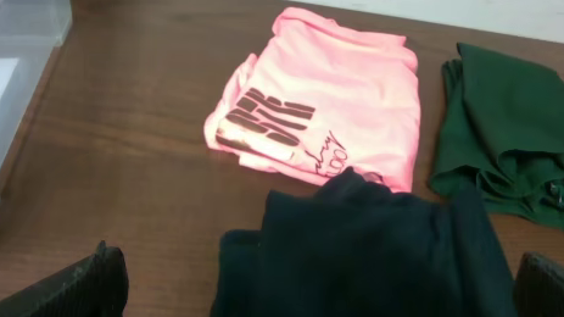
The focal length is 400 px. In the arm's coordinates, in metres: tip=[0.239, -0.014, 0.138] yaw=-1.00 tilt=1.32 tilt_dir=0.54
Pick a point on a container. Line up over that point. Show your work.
Container: at (1, 5)
Where the gripper would land: below the picture
Offset right in the picture ~ -0.210 m
Offset up in the picture ~ 0.202 m
Picture right, in the arm's axes = (cos(yaw), sin(yaw)) = (cos(-1.00), sin(-1.00)) = (0.540, -0.841)
Picture up, in the arm's axes = (-sin(yaw), cos(yaw)) = (0.841, 0.540)
Move = offset right * picture right + offset up * picture up = -0.210 * (0.540, -0.841) + 0.202 * (0.841, 0.540) = (0.056, 0.286) m
Goal = tip + move = (0.239, -0.014) + (0.056, 0.286) = (0.295, 0.272) m
Distance to move = sqrt(0.056**2 + 0.286**2) = 0.291 m
Lined up to begin with (within 0.02 m)? 0.291 >= 0.02, so no
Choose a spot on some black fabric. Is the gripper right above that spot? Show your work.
Black fabric: at (367, 277)
Where the gripper would land: below the picture
Offset right in the picture ~ 0.045 m
Offset up in the picture ~ 0.083 m
Picture right, in the arm's axes = (cos(yaw), sin(yaw)) = (cos(-1.00), sin(-1.00)) = (0.540, -0.841)
Picture up, in the arm's axes = (-sin(yaw), cos(yaw)) = (0.841, 0.540)
Move = offset right * picture right + offset up * picture up = 0.045 * (0.540, -0.841) + 0.083 * (0.841, 0.540) = (0.094, 0.007) m
Goal = tip + move = (0.239, -0.014) + (0.094, 0.007) = (0.333, -0.007) m
Distance to move = sqrt(0.094**2 + 0.007**2) = 0.094 m
Lined up (within 0.02 m)? 0.094 >= 0.02, so no
